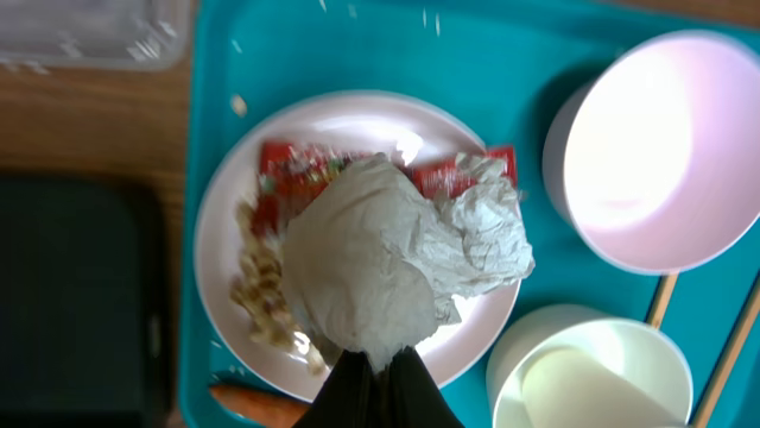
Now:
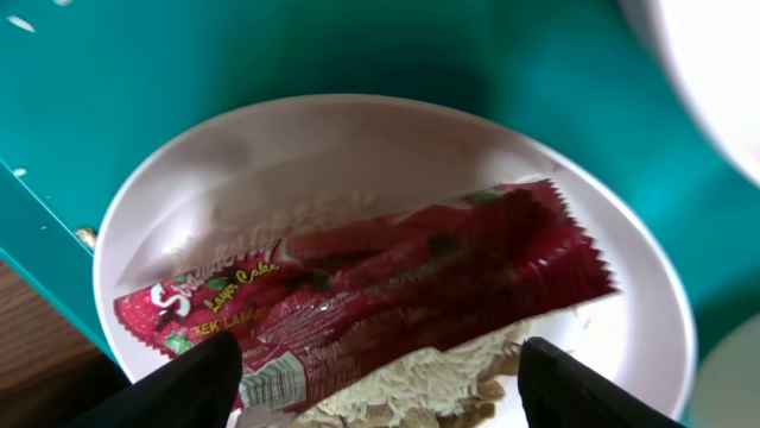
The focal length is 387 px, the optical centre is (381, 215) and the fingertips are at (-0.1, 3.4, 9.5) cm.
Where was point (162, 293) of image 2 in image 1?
[294, 158]
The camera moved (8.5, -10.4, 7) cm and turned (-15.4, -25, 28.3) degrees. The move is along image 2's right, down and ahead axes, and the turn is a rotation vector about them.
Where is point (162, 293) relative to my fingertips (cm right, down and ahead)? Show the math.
In image 1: (294, 158)
Lens distortion: small
With the camera's turn undone = (294, 158) rotated by (15.4, 25, -28.3) degrees = (415, 59)
Shift in x = 415 - 162 = 253 px
Pixels from centre = 415 - 381 = 34 px
Depth = (focal length × move right - pixels from centre × move ahead) / shift = (387 × 8.5 - 34 × 7) / 253 = (3289.5 - 238) / 253 = 3051.5 / 253 = 12.1 cm
Right of the camera = (x - centre x) × depth / focal length = (162 - 381) × 12.1 / 387 = -6.8 cm
Down from the camera = (y - centre y) × depth / focal length = (293 - 215) × 12.1 / 387 = 2.4 cm
Offset = (right, down, depth) - fingertips = (-6.8, 2.4, 12.1) - (-0.1, 3.4, 9.5) = (-6.7, -1.0, 2.6) cm
Between the fingers? no
